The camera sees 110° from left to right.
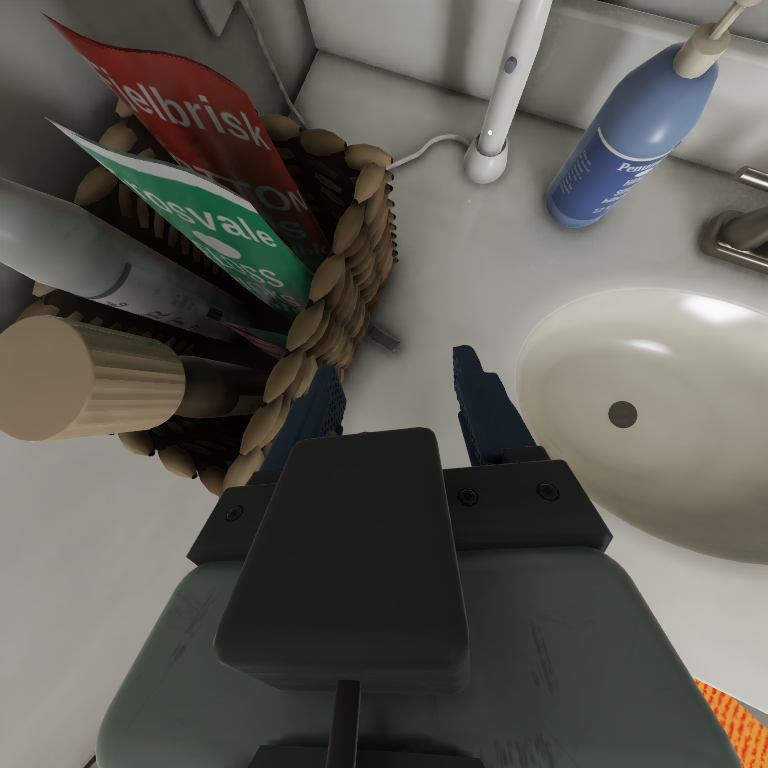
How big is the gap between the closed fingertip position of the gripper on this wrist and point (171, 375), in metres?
0.14

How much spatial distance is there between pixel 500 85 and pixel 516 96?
2.1 centimetres

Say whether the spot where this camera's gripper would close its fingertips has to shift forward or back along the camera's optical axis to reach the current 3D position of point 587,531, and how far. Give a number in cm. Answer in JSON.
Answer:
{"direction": "back", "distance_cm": 10.4}

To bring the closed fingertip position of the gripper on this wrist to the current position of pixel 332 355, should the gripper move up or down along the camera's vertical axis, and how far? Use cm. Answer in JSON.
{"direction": "up", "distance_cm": 2.5}

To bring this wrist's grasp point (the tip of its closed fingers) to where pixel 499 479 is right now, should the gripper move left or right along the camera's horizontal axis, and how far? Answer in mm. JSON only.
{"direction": "right", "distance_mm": 22}

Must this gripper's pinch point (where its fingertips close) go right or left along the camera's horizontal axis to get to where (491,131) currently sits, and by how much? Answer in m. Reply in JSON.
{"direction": "right", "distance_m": 0.118}

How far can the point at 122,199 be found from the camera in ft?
0.81

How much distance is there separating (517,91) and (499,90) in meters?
0.02

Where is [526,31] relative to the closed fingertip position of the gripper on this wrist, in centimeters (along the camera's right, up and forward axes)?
(11.4, 29.4, 7.1)

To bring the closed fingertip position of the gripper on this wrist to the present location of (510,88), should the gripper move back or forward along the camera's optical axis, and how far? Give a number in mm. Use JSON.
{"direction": "forward", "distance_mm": 112}

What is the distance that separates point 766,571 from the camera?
1.042ft

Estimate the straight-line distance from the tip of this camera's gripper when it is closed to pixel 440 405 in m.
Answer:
0.22

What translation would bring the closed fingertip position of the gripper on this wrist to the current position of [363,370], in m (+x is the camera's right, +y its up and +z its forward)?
(-0.035, 0.014, 0.214)

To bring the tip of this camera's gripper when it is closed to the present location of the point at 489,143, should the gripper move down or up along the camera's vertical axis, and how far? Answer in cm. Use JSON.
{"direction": "up", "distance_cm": 28.7}

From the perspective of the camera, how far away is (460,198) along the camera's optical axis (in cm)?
37.4

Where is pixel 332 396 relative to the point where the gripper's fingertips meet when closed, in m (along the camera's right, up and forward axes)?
(-0.034, -0.011, -0.016)

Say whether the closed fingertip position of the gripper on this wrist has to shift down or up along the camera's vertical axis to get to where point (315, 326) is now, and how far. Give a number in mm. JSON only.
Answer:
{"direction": "up", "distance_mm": 40}

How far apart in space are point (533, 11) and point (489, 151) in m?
0.12

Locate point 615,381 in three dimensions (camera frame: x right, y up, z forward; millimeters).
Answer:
(395, 4, 462)

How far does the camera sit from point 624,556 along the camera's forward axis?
33.1cm
